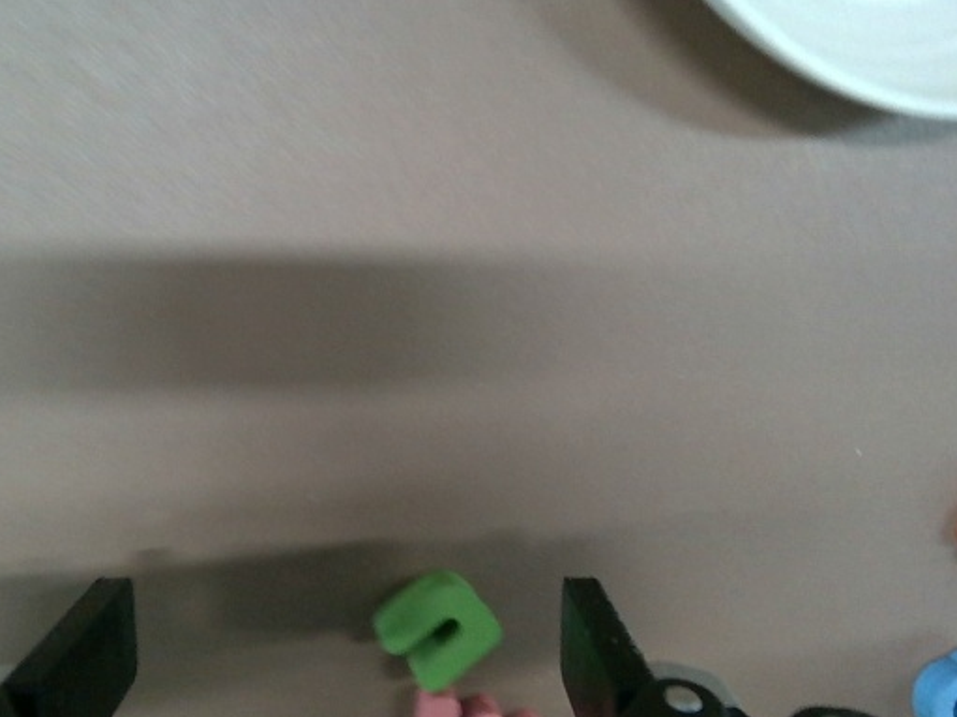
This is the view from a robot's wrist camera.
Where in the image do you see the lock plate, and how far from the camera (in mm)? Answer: I don't see any lock plate in this image.
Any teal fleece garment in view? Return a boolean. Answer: False
